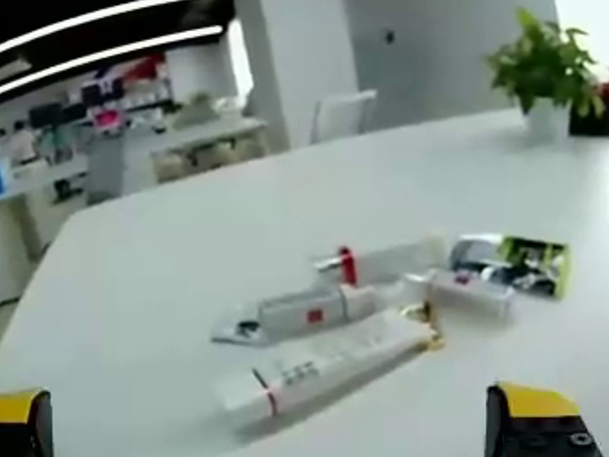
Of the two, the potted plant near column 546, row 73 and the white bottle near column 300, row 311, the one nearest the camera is the white bottle.
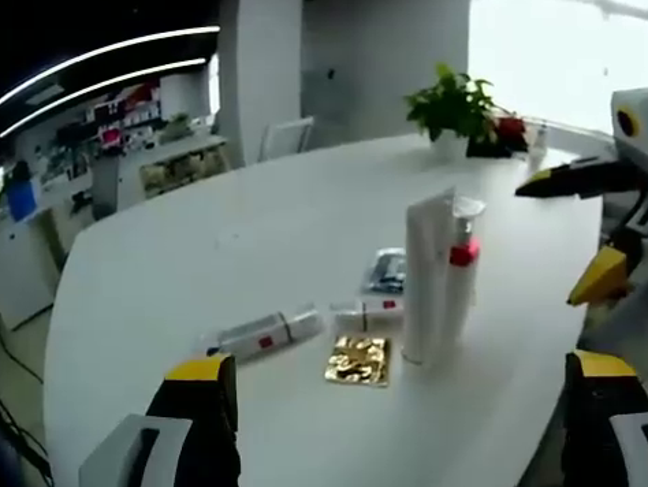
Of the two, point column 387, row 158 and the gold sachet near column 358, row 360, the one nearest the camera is the gold sachet near column 358, row 360.
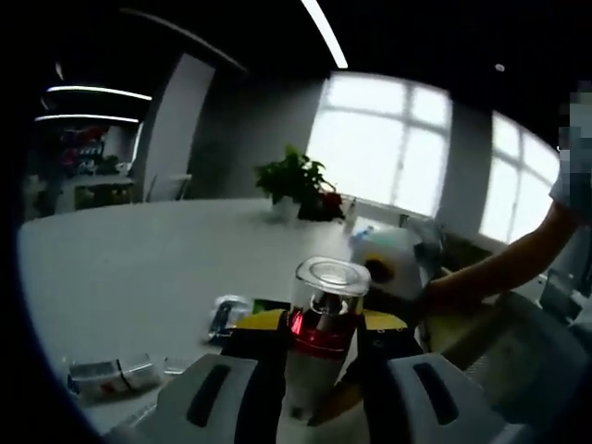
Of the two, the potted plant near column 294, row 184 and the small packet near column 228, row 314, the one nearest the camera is the small packet.
